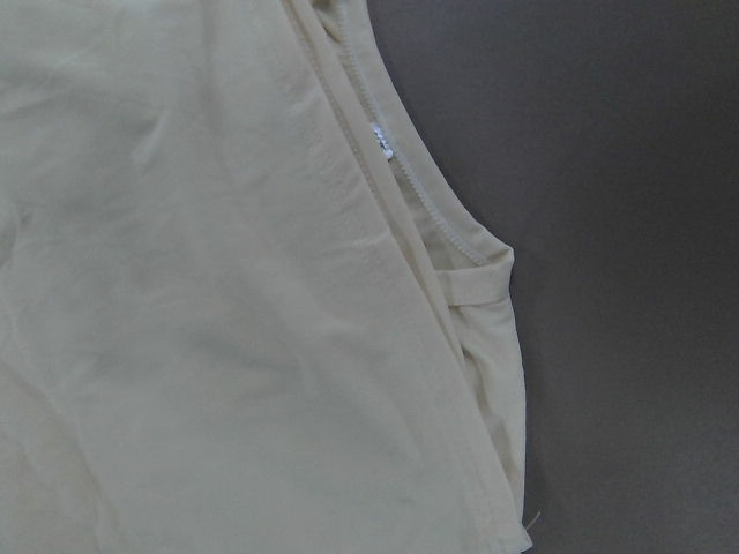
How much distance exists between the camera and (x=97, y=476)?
283 mm

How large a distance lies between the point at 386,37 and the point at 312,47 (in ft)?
0.123

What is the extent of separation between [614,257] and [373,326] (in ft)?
0.398

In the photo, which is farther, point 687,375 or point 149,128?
point 149,128

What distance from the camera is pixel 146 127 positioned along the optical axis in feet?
0.910

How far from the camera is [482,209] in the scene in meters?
0.264

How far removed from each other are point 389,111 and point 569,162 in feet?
0.300

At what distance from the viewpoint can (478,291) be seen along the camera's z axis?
26.0cm

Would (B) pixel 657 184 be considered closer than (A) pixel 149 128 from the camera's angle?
Yes

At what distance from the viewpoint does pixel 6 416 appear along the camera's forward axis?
28.9cm

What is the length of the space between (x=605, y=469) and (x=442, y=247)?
13.3cm

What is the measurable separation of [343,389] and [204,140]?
5.71 inches

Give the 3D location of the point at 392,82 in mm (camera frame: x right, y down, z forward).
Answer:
(11, -97, 267)

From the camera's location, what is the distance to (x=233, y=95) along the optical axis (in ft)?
0.893

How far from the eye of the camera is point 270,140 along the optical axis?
0.889 ft

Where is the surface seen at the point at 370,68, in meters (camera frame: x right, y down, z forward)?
(0.000, -0.104, 0.268)

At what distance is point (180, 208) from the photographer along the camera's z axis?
0.276 meters

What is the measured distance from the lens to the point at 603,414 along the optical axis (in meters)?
0.258

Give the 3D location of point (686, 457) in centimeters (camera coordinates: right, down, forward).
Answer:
(15.0, 8.7, 25.4)

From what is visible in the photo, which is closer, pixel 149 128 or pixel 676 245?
pixel 676 245

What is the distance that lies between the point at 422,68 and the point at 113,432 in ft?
0.812
